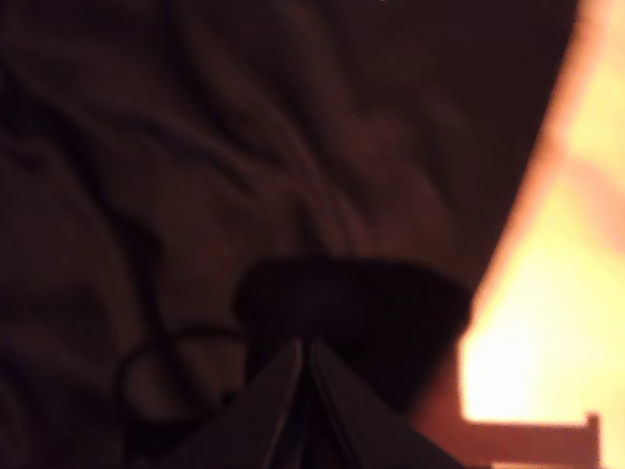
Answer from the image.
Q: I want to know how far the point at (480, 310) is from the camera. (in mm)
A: Roughly 244 millimeters from the viewpoint.
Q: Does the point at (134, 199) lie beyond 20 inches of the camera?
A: no
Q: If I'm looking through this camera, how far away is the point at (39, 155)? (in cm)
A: I'd estimate 31 centimeters.
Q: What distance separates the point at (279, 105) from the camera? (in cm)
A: Its depth is about 29 centimeters.
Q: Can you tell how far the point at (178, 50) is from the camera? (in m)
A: Maybe 0.31 meters.
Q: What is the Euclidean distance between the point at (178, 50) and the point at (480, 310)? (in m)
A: I'd say 0.21 meters.
